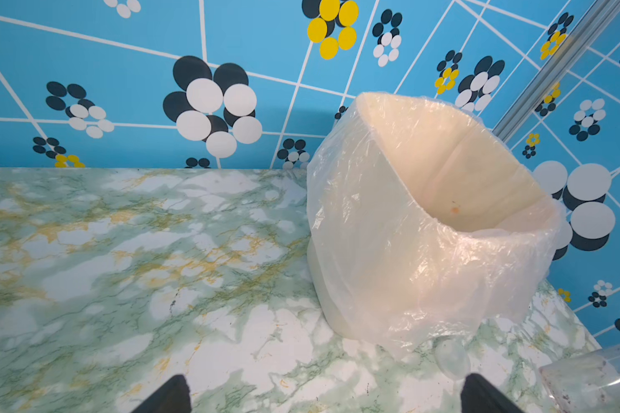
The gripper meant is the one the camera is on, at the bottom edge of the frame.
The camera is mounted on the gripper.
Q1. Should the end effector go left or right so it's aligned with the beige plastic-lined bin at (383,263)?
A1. right

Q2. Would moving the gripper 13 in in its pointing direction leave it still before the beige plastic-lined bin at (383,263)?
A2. nope

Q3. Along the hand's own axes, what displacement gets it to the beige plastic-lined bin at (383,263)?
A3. right 2.1 in, down 1.8 in, forward 5.6 in

